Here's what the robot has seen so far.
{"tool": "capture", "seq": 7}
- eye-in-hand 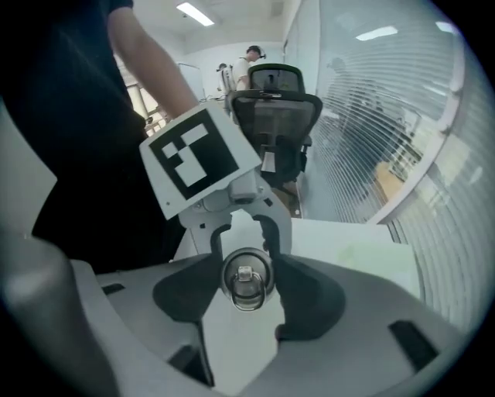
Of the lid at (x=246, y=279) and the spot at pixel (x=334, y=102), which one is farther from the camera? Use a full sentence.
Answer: Out of the spot at pixel (x=334, y=102) and the lid at (x=246, y=279), the one further from the camera is the spot at pixel (x=334, y=102).
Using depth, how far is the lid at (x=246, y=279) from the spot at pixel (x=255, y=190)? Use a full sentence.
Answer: The Euclidean distance from the lid at (x=246, y=279) to the spot at pixel (x=255, y=190) measures 7.8 cm.
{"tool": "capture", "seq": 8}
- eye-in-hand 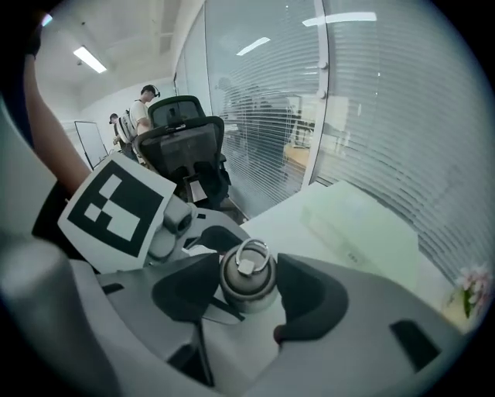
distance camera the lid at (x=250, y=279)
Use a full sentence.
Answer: Relative to the camera, the lid at (x=250, y=279) sits at a depth of 8.6 cm.
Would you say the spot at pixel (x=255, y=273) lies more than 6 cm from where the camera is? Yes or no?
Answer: Yes.
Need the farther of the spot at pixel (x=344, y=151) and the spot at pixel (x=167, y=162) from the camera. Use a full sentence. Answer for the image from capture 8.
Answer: Of the spot at pixel (x=344, y=151) and the spot at pixel (x=167, y=162), the more remote from the camera is the spot at pixel (x=167, y=162).
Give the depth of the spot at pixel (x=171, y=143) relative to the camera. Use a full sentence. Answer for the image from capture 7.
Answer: Along the camera's viewing axis, the spot at pixel (x=171, y=143) is 6.9 cm out.
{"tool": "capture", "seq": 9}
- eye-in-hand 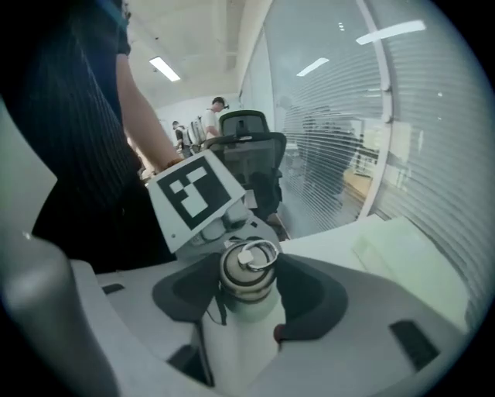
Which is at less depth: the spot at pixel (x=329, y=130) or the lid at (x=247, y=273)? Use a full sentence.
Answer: From the camera's viewpoint, the closer of the spot at pixel (x=329, y=130) and the lid at (x=247, y=273) is the lid at (x=247, y=273).
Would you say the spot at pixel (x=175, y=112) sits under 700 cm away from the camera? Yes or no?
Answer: Yes.
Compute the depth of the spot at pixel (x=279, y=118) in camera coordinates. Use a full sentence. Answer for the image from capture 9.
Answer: The spot at pixel (x=279, y=118) is at a depth of 99.0 cm.
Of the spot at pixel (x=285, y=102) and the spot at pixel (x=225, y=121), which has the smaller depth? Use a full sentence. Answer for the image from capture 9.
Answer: In the comparison between the spot at pixel (x=285, y=102) and the spot at pixel (x=225, y=121), the closer to the camera is the spot at pixel (x=225, y=121).
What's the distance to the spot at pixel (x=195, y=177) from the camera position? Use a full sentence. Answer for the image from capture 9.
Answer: Relative to the camera, the spot at pixel (x=195, y=177) sits at a depth of 10.0 cm.
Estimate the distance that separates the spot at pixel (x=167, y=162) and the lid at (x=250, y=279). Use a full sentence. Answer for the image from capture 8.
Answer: A string stretched from the spot at pixel (x=167, y=162) to the lid at (x=250, y=279) would measure 73.5 cm.
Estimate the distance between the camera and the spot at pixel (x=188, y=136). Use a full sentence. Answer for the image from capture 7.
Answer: The spot at pixel (x=188, y=136) has a depth from the camera of 7.0 cm.
